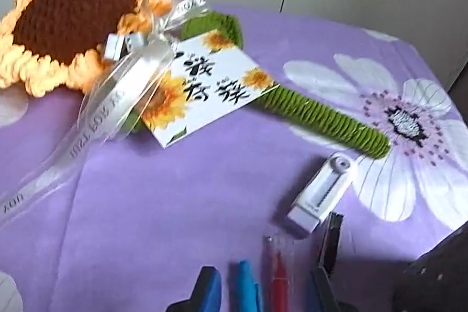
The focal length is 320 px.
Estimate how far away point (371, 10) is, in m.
0.589
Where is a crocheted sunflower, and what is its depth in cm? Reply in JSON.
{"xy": [74, 21], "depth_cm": 20.8}
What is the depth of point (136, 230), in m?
0.191
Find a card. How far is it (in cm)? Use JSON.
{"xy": [204, 89], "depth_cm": 23.3}
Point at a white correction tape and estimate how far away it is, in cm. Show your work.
Position in the image: (320, 195)
Edge pixels: (308, 182), (336, 203)
Apparent size = sqrt((336 - 308)^2 + (203 - 182)^2) = 35 px
Real size: about 2.4 cm
Distance from the camera = focal length * real size / apparent size = 320 * 2.4 / 35 = 21.9 cm
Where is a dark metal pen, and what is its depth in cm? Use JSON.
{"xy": [328, 251], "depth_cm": 20.1}
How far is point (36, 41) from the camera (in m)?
0.202
